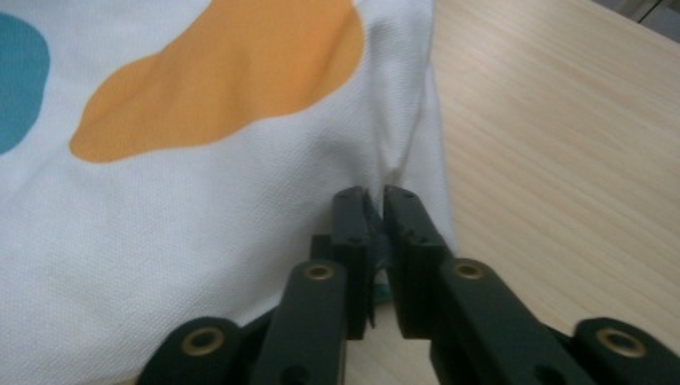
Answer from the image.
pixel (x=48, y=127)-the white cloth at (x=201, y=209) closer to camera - the white cloth at (x=201, y=209)
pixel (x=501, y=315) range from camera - 0.065 meters
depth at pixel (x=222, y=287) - 0.153 meters
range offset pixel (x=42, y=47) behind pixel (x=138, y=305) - 0.074 meters
